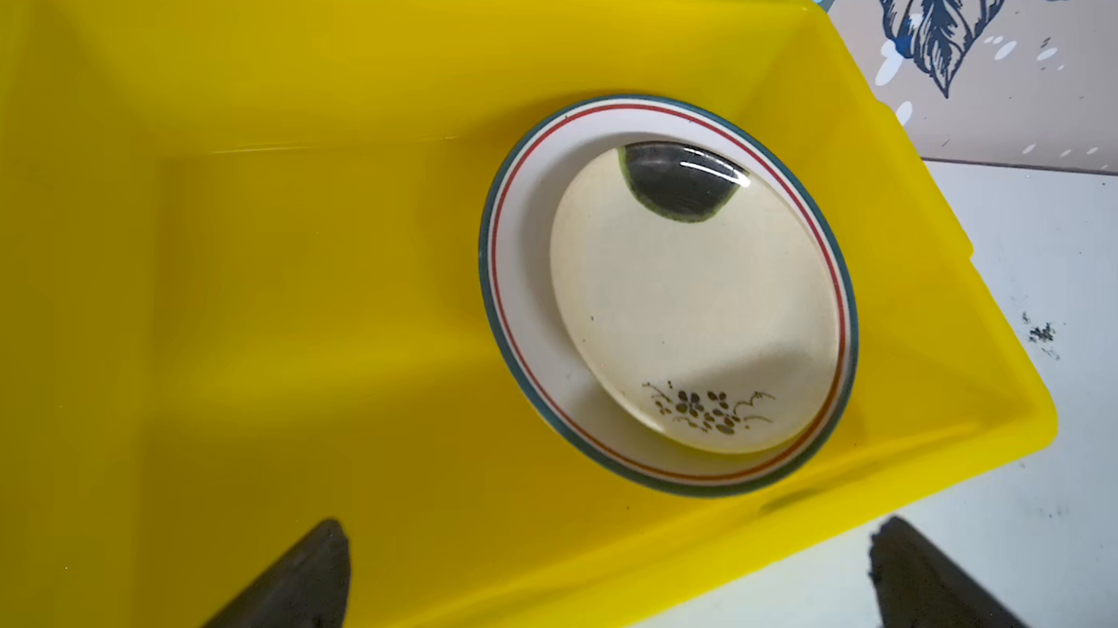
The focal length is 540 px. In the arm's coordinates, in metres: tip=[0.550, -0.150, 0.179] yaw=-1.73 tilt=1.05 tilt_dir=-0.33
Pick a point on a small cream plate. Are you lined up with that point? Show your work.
Small cream plate: pixel (681, 303)
Where the gripper would land, going straight down: (497, 580)
Offset right in the image ≈ 0.079 m
Offset up in the image ≈ 0.114 m
Image right, in the arm's axes = (cos(yaw), sin(yaw)) = (cos(-1.73), sin(-1.73)) = (-0.159, -0.987)
Image up, in the arm's axes = (-sin(yaw), cos(yaw)) = (0.987, -0.159)
Move = offset right × image right + offset up × image up = 0.079 × (-0.159, -0.987) + 0.114 × (0.987, -0.159) = (0.100, -0.096) m
Goal = tip + move = (0.550, -0.150) + (0.100, -0.096) = (0.650, -0.246) m
Length of the move = √(0.100² + (-0.096)²) = 0.139 m
Lined up (within 0.02 m)? 0.139 ≥ 0.02, so no
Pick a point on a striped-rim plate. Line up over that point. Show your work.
Striped-rim plate: pixel (513, 303)
Where the gripper would land, going straight down: (497, 580)
Offset right in the image ≈ -0.008 m (measured parallel to the ground, though from here the point appears right of the landing spot)
Offset up in the image ≈ 0.096 m
Image right, in the arm's axes = (cos(yaw), sin(yaw)) = (cos(-1.73), sin(-1.73)) = (-0.159, -0.987)
Image up, in the arm's axes = (-sin(yaw), cos(yaw)) = (0.987, -0.159)
Move = offset right × image right + offset up × image up = -0.008 × (-0.159, -0.987) + 0.096 × (0.987, -0.159) = (0.096, -0.007) m
Goal = tip + move = (0.550, -0.150) + (0.096, -0.007) = (0.646, -0.157) m
Length of the move = √(0.096² + (-0.007)²) = 0.096 m
Already lined up (within 0.02 m)? 0.096 ≥ 0.02, so no
